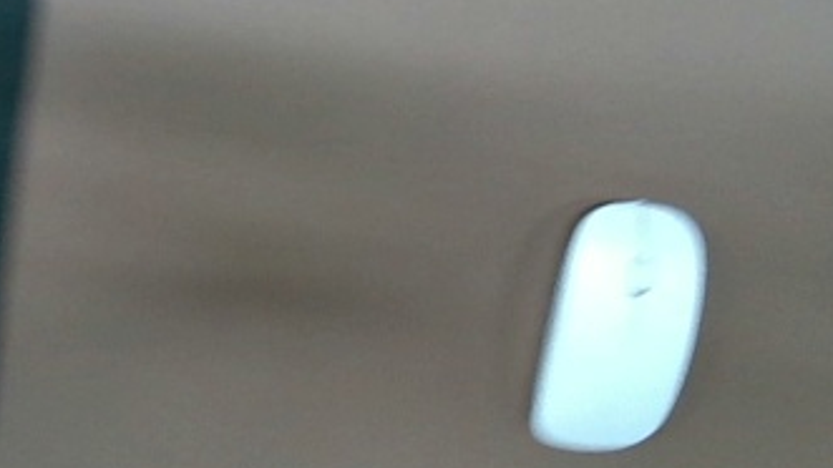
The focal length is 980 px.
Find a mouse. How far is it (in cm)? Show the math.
Position in the image: (632, 278)
Opposite edges: (591, 451), (653, 202)
Apparent span = √((653 − 591)² + (451 − 202)²) = 257 px
True span ≈ 11.3 cm
Distance from the camera = focal length × true span ÷ apparent span = 980 × 11.3 ÷ 257 = 43.1 cm
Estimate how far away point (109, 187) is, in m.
0.391
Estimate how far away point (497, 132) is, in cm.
39.5
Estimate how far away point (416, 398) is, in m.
0.424
